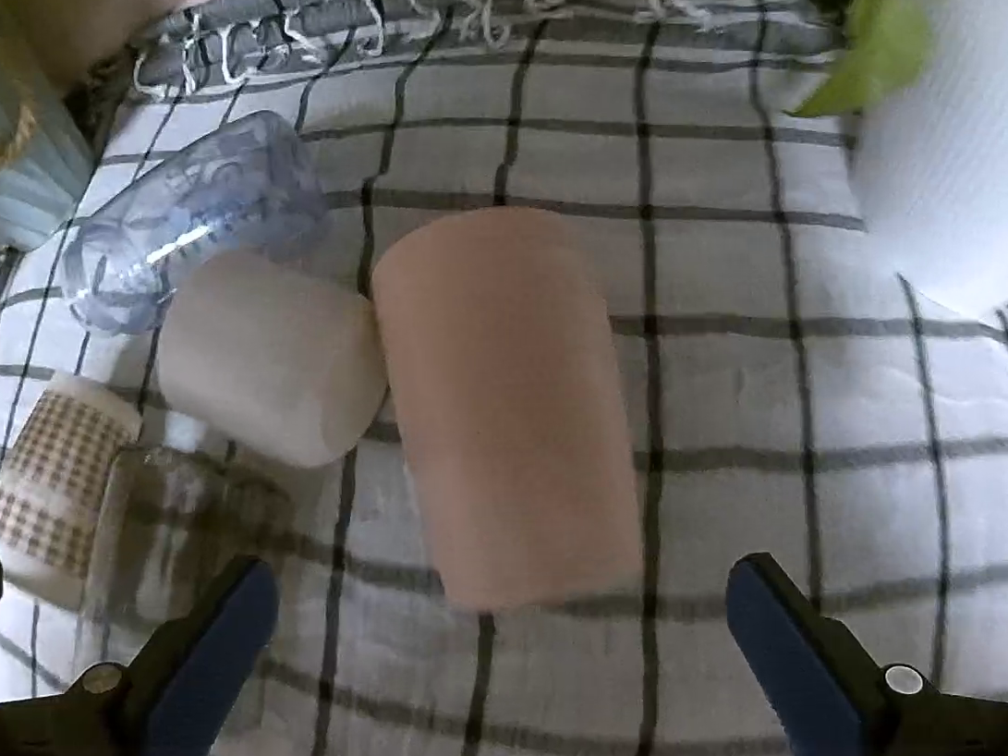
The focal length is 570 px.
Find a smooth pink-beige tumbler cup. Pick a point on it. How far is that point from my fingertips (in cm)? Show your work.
Where the fingertips would meet: pixel (503, 554), depth ~ 12.9 cm
Smooth pink-beige tumbler cup: pixel (492, 315), depth ~ 15.6 cm
Forward = object depth - fingertip depth = 15.6 - 12.9 = 2.7 cm
Right of the fingertips ~ -0.3 cm
Down from the fingertips ~ -5.9 cm
Distance = sqrt(forward**2 + right**2 + down**2) = sqrt(2.7**2 + (-0.3)**2 + (-5.9)**2) = 6.5 cm
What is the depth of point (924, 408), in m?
0.19
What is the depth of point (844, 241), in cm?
21.7
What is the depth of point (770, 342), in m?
0.21
